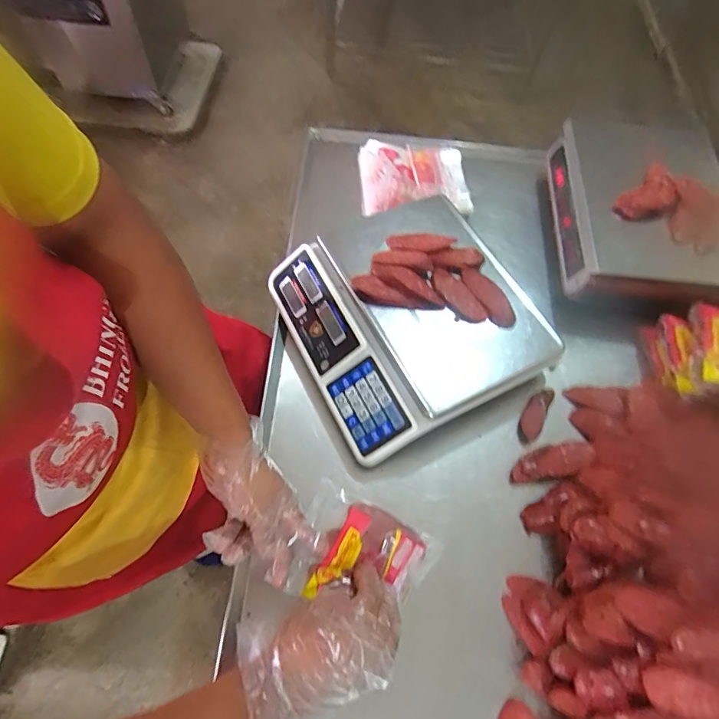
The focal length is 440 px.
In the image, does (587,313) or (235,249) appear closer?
(587,313)

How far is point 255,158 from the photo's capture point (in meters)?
1.93

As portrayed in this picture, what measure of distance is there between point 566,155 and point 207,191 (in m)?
1.44

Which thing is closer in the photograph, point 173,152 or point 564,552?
point 564,552

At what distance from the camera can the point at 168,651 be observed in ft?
3.81

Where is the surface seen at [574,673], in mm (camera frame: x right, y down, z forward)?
(224, 327, 460)

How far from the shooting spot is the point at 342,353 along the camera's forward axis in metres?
0.62

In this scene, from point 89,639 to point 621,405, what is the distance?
4.559ft

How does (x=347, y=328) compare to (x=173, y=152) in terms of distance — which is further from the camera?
(x=173, y=152)

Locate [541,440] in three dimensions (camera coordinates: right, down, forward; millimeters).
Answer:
(262, 116, 635)

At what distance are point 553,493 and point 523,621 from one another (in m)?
0.16

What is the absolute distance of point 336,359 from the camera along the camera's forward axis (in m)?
0.62

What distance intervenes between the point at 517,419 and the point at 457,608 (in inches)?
10.58

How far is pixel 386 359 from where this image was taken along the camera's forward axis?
59.5 cm

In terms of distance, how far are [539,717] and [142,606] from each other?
1106 millimetres

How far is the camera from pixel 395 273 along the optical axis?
2.047 feet

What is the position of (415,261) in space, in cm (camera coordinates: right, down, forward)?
(7.9, -14.0, 62.6)

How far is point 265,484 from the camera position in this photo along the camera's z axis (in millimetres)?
496

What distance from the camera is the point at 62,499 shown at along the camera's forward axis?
334mm

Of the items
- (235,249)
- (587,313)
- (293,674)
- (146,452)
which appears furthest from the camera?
(235,249)

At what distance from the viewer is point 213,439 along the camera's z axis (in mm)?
469

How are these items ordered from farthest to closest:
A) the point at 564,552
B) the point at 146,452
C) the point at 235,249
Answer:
the point at 235,249
the point at 564,552
the point at 146,452

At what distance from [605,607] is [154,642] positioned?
1.17 m
